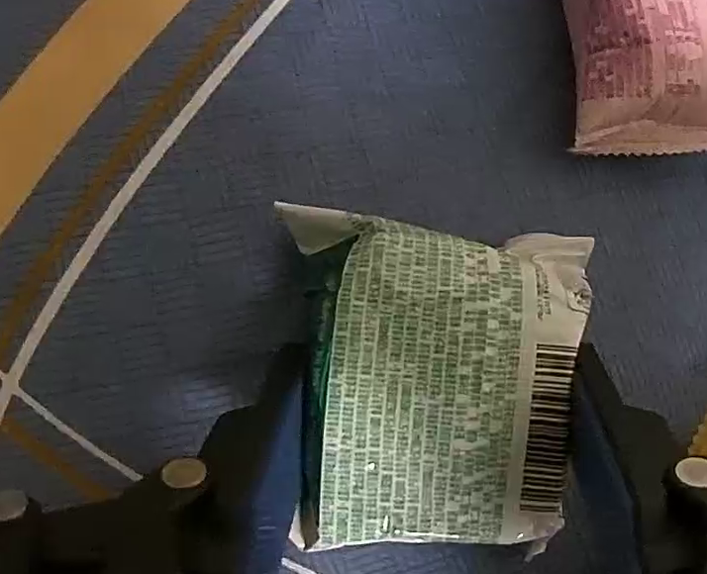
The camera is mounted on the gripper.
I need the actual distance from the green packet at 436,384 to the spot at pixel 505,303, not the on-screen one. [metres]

Approximately 0.020 m.

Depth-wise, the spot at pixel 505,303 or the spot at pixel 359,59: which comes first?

The spot at pixel 505,303.

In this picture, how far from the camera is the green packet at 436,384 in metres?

Approximately 0.105 m.

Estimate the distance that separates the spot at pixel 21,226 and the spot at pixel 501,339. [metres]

Approximately 0.107 m.

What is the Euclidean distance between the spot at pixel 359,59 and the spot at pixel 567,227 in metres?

Approximately 0.067 m.

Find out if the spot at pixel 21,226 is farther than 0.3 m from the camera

No.

